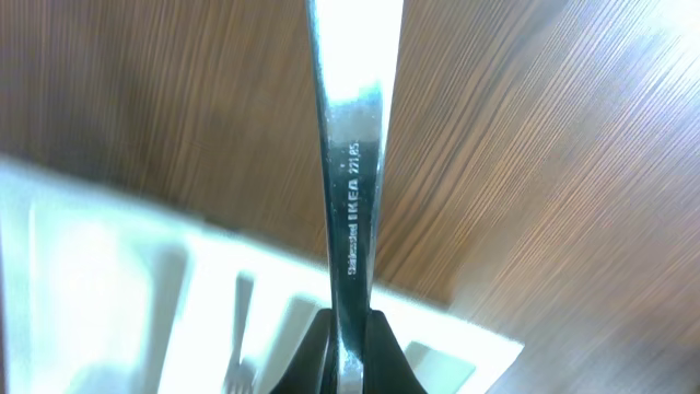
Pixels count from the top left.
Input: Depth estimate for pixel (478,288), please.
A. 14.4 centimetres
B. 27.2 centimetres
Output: B
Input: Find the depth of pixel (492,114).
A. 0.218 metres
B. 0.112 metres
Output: A
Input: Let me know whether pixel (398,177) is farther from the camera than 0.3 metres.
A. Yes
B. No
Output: B
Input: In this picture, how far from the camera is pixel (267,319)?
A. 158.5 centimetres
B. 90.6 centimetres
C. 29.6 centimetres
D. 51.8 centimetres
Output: C
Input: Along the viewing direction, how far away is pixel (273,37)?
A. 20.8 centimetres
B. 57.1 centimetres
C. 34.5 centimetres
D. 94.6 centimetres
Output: A
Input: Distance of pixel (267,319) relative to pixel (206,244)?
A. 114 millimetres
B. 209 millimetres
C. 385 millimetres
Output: A
